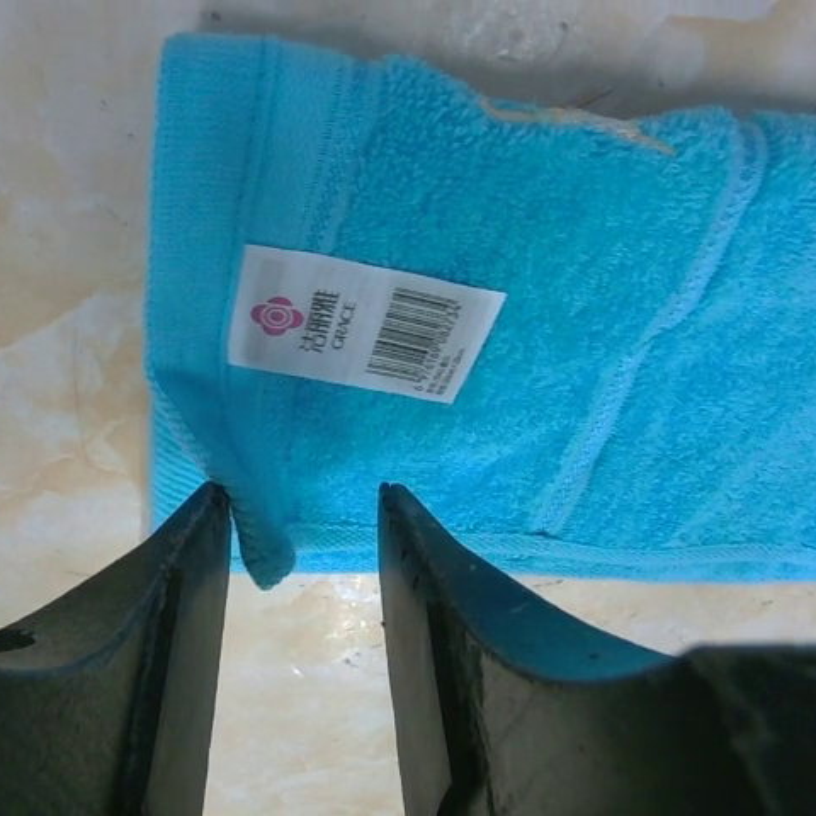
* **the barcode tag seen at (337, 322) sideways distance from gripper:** 0.7 cm to the right
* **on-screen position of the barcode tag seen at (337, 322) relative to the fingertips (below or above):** above
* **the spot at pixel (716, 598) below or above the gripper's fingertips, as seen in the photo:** below
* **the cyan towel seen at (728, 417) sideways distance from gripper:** 10.1 cm to the right
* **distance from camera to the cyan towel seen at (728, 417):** 17.4 cm
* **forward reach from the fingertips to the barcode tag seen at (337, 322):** 2.3 cm
